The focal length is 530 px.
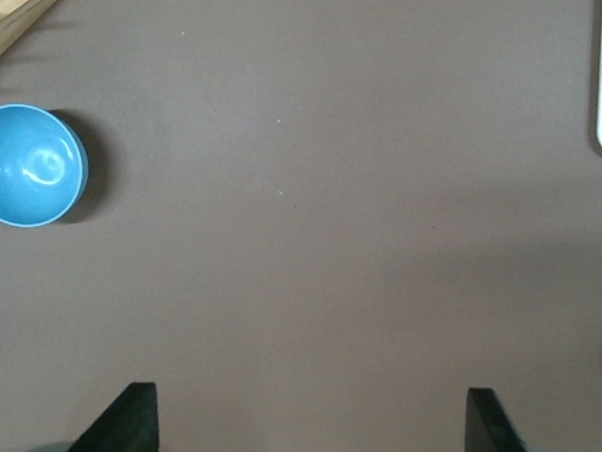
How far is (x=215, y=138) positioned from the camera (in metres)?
0.633

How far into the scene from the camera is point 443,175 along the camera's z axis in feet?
2.032

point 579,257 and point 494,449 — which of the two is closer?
point 494,449

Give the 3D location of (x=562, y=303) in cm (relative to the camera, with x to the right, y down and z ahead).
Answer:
(32.7, 9.8, 63.1)

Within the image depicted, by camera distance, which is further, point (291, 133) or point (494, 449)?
point (291, 133)

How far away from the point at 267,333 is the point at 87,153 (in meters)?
0.308

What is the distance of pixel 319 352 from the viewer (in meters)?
0.663

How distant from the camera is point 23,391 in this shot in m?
0.699

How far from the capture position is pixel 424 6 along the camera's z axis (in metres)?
0.592

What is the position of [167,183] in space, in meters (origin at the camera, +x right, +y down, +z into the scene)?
(-0.160, -0.051, 0.646)

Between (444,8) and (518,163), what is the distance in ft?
0.662

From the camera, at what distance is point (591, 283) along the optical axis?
625mm

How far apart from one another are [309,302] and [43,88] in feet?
1.328

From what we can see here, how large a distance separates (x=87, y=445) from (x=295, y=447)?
61.2cm

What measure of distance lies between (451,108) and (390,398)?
36.9cm

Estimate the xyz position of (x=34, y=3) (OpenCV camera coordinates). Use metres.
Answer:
(-0.295, -0.248, 0.603)

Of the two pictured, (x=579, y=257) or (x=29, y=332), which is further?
(x=29, y=332)

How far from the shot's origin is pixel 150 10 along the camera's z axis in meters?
0.617

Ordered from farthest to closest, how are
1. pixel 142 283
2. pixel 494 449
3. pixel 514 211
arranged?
pixel 142 283, pixel 514 211, pixel 494 449

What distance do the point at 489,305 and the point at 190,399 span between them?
0.397 m

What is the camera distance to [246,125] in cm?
62.8

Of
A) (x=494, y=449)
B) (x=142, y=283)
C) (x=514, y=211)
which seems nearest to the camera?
(x=494, y=449)

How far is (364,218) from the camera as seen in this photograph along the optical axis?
0.634m
